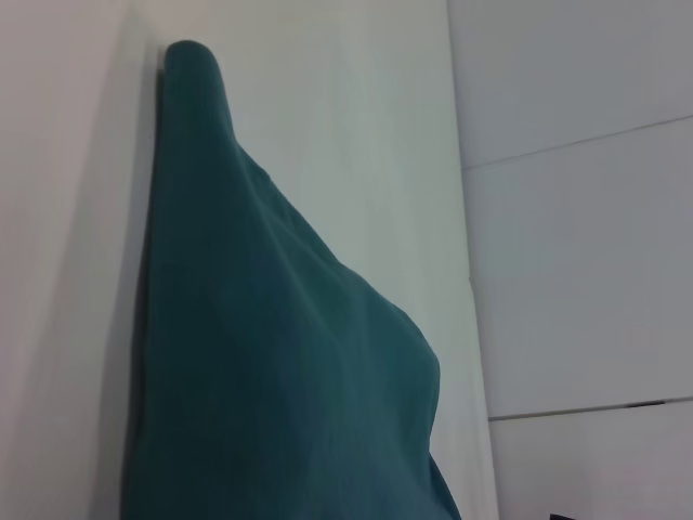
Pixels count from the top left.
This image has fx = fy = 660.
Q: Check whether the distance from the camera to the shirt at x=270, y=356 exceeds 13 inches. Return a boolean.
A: False
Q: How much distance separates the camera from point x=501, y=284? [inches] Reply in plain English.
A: The depth of point x=501, y=284 is 36.7 inches.
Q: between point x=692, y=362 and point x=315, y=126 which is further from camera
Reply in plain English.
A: Looking at point x=692, y=362 and point x=315, y=126, the one further back is point x=692, y=362.
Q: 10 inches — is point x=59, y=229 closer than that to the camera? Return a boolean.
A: True
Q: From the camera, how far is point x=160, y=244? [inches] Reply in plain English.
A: In camera coordinates, point x=160, y=244 has a depth of 8.6 inches.
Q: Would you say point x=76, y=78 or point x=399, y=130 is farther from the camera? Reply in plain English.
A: Looking at point x=76, y=78 and point x=399, y=130, the one further back is point x=399, y=130.
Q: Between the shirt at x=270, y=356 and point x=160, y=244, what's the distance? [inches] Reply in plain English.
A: Point x=160, y=244 lies at a distance from the shirt at x=270, y=356 of about 2.2 inches.
